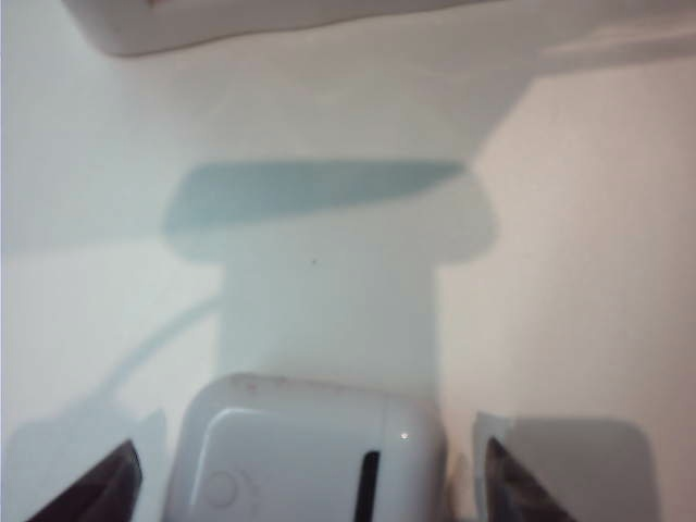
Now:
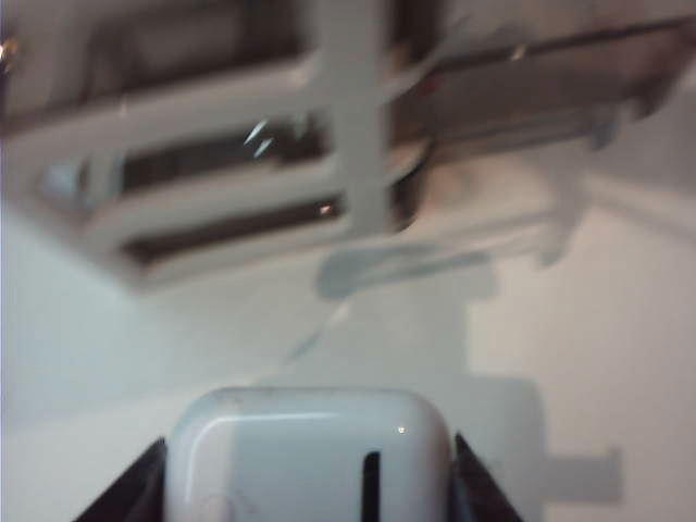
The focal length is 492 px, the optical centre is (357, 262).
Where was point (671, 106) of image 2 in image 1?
out of view
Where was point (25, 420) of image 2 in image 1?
out of view
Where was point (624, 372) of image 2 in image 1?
out of view
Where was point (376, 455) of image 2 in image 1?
moved
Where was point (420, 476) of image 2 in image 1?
moved
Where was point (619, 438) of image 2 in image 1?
out of view
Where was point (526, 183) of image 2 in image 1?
out of view
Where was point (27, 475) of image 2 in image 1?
out of view
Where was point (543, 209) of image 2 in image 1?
out of view
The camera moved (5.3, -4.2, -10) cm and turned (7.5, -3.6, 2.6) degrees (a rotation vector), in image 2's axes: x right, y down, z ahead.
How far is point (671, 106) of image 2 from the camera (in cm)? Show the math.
In image 1: out of view, so can't triangulate
Depth ≈ 25.8 cm
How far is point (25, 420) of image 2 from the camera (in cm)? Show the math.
In image 1: out of view, so can't triangulate
Depth ≈ 23.3 cm
